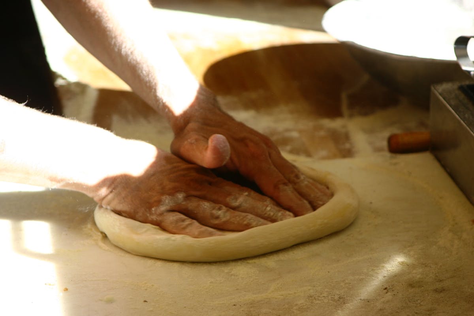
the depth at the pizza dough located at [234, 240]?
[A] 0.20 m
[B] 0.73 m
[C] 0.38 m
B
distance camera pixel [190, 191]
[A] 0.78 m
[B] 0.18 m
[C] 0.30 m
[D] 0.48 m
A
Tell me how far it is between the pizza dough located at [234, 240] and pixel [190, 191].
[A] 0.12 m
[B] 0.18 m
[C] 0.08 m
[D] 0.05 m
C
